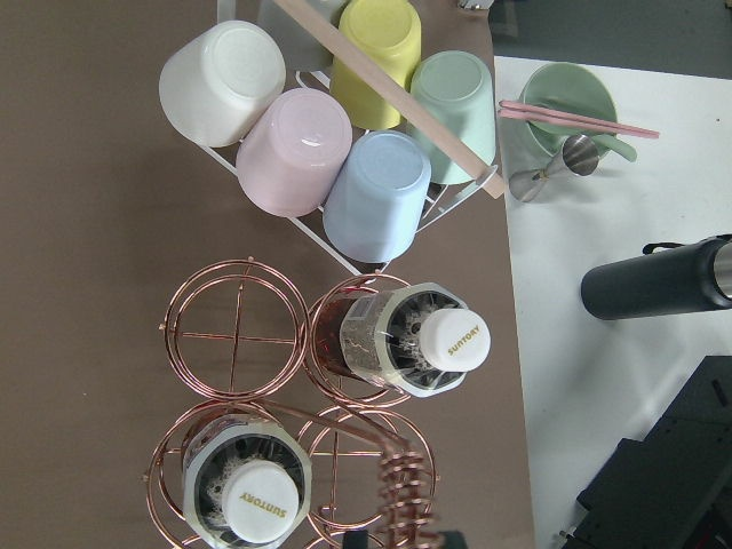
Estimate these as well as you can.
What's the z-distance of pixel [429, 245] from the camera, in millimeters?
528 millimeters

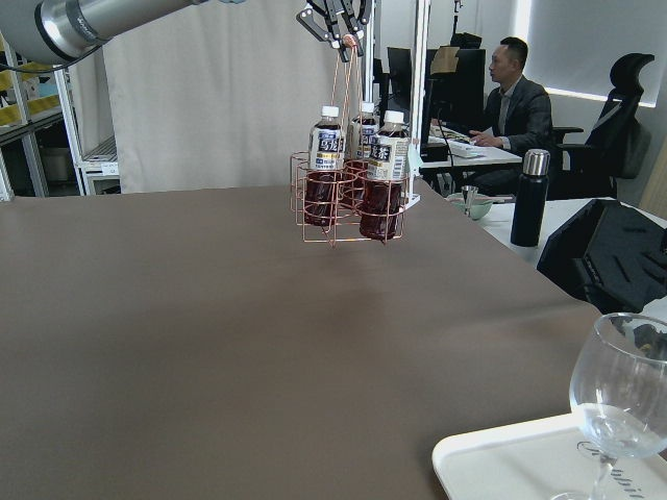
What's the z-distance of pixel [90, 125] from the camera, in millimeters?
2066 millimeters

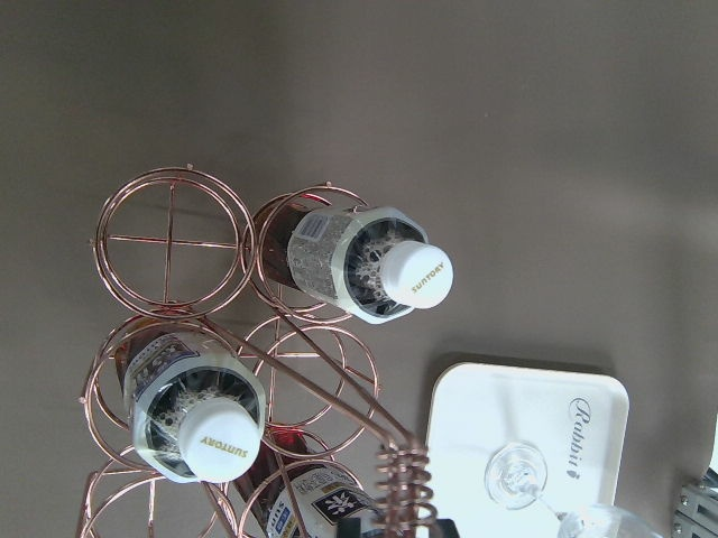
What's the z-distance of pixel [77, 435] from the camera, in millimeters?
438 millimeters

